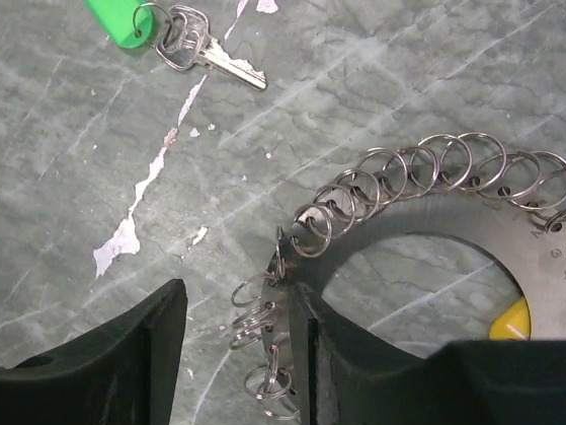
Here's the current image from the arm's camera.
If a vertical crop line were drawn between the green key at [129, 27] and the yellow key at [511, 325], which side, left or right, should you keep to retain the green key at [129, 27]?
left
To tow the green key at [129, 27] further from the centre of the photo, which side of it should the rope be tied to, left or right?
left
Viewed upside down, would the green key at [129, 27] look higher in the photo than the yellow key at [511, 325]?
no
